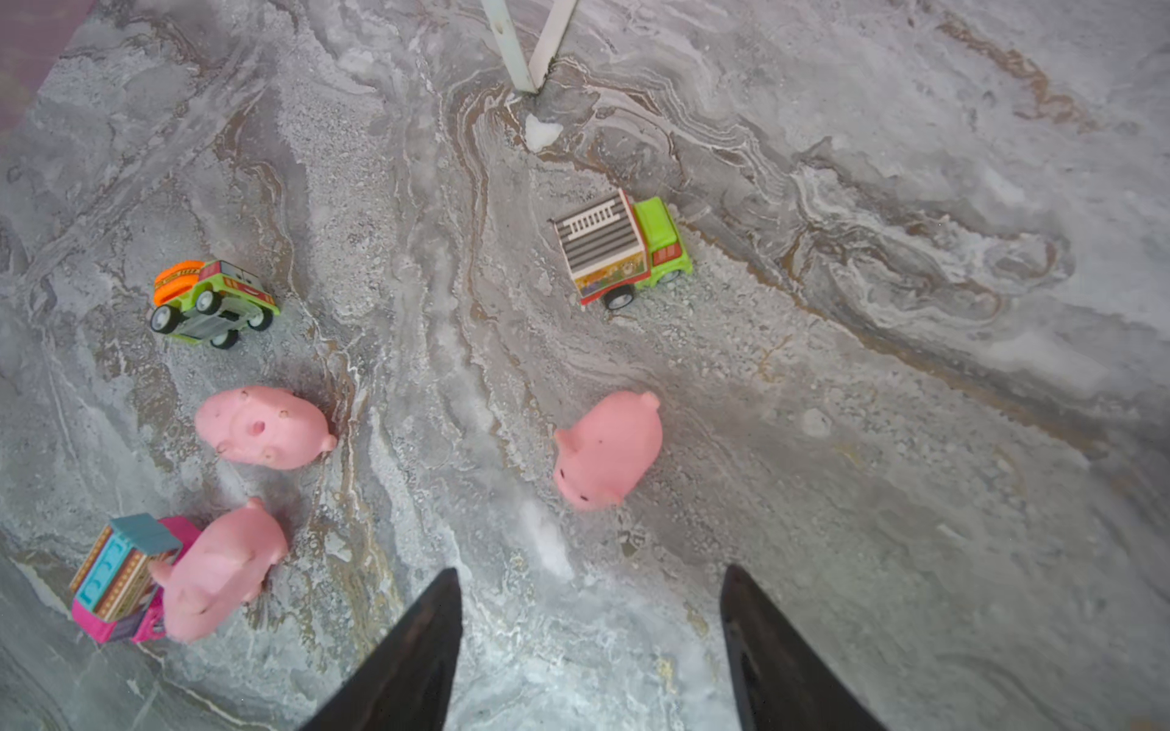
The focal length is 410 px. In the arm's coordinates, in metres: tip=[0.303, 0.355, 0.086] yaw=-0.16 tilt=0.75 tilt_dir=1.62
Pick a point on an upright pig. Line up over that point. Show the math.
Upright pig: at (608, 449)
Where the gripper would land: (621, 546)
Gap right in the picture ≈ -0.001 m
Gap up in the picture ≈ 0.033 m
Picture right, in the arm's axes = (cos(yaw), sin(yaw)) = (cos(-0.16), sin(-0.16)) = (0.987, -0.159)
Picture up, in the arm's axes = (-sin(yaw), cos(yaw)) = (0.159, 0.987)
Move = gap right * picture right + gap up * picture up = -0.001 * (0.987, -0.159) + 0.033 * (0.159, 0.987) = (0.004, 0.033) m
New position = tip + move = (0.303, 0.355) + (0.004, 0.033) = (0.307, 0.388) m
Distance to move = sqrt(0.004^2 + 0.033^2) = 0.033 m
Lined up to begin with (within 0.02 m)? 0.033 >= 0.02, so no
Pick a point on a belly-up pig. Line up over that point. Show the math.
Belly-up pig: at (262, 427)
Where the gripper would land: (621, 546)
Gap right in the picture ≈ -0.152 m
Gap up in the picture ≈ 0.042 m
Picture right, in the arm's axes = (cos(yaw), sin(yaw)) = (cos(-0.16), sin(-0.16)) = (0.987, -0.159)
Picture up, in the arm's axes = (-sin(yaw), cos(yaw)) = (0.159, 0.987)
Move = gap right * picture right + gap up * picture up = -0.152 * (0.987, -0.159) + 0.042 * (0.159, 0.987) = (-0.143, 0.066) m
New position = tip + move = (0.303, 0.355) + (-0.143, 0.066) = (0.160, 0.421) m
Distance to move = sqrt((-0.143)^2 + 0.066^2) = 0.157 m
Lined up to begin with (within 0.02 m)? 0.157 >= 0.02, so no
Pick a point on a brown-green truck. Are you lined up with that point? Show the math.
Brown-green truck: at (623, 250)
Where the gripper would land: (621, 546)
Gap right in the picture ≈ 0.006 m
Gap up in the picture ≈ 0.098 m
Picture right, in the arm's axes = (cos(yaw), sin(yaw)) = (cos(-0.16), sin(-0.16)) = (0.987, -0.159)
Picture up, in the arm's axes = (-sin(yaw), cos(yaw)) = (0.159, 0.987)
Move = gap right * picture right + gap up * picture up = 0.006 * (0.987, -0.159) + 0.098 * (0.159, 0.987) = (0.022, 0.096) m
New position = tip + move = (0.303, 0.355) + (0.022, 0.096) = (0.325, 0.451) m
Distance to move = sqrt(0.022^2 + 0.096^2) = 0.098 m
Lined up (within 0.02 m)? 0.098 >= 0.02, so no
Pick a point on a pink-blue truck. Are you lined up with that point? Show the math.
Pink-blue truck: at (126, 575)
Where the gripper would land: (621, 546)
Gap right in the picture ≈ -0.195 m
Gap up in the picture ≈ -0.012 m
Picture right, in the arm's axes = (cos(yaw), sin(yaw)) = (cos(-0.16), sin(-0.16)) = (0.987, -0.159)
Picture up, in the arm's axes = (-sin(yaw), cos(yaw)) = (0.159, 0.987)
Move = gap right * picture right + gap up * picture up = -0.195 * (0.987, -0.159) + (-0.012) * (0.159, 0.987) = (-0.194, 0.019) m
New position = tip + move = (0.303, 0.355) + (-0.194, 0.019) = (0.109, 0.374) m
Distance to move = sqrt((-0.194)^2 + 0.019^2) = 0.195 m
Lined up (within 0.02 m)? 0.195 >= 0.02, so no
